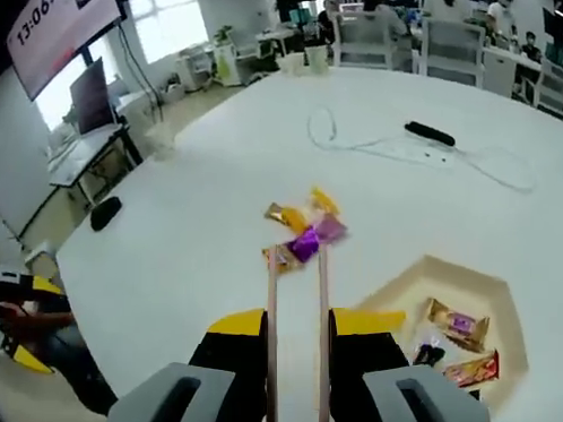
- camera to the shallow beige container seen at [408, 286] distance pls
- 22.7 centimeters
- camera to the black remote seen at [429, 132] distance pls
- 40.6 centimeters
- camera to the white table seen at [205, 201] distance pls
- 41.9 centimeters
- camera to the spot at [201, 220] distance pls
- 38.8 centimeters
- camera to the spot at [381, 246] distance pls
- 28.4 centimeters
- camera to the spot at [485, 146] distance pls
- 36.2 centimeters
